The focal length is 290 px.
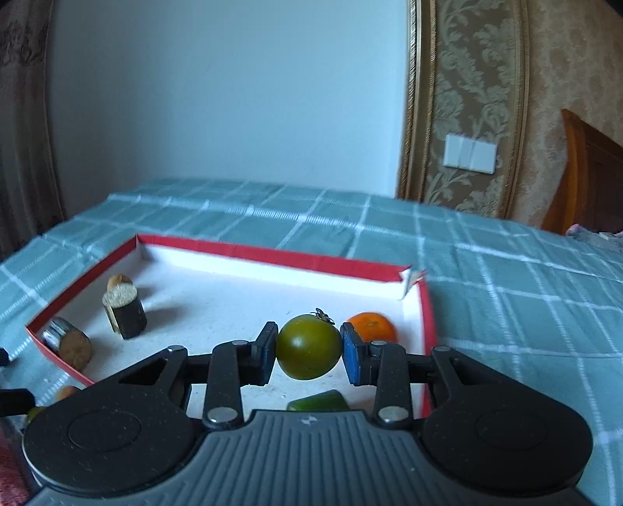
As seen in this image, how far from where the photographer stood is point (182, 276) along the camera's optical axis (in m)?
0.294

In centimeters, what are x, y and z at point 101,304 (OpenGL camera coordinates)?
(-21.4, -4.6, -24.3)

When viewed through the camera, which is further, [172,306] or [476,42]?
[476,42]

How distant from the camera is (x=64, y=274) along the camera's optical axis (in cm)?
29.0

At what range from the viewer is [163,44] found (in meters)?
0.626

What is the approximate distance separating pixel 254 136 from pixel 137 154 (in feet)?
1.337

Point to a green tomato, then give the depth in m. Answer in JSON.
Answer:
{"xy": [307, 346], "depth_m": 0.122}

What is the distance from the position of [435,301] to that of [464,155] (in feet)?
2.020

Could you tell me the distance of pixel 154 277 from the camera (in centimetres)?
28.9

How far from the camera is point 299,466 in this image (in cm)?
4.2

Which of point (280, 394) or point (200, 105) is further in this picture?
point (200, 105)

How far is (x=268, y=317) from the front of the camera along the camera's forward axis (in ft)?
0.821

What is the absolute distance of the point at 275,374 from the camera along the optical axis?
0.199m

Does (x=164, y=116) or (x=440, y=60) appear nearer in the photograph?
(x=440, y=60)

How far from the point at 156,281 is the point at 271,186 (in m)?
0.376

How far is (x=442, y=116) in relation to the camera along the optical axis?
2.141ft

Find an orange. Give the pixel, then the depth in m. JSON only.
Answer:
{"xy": [371, 327], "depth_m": 0.195}

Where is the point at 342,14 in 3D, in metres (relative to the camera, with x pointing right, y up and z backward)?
(0.094, 0.674, -0.588)

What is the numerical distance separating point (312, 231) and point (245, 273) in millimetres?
148
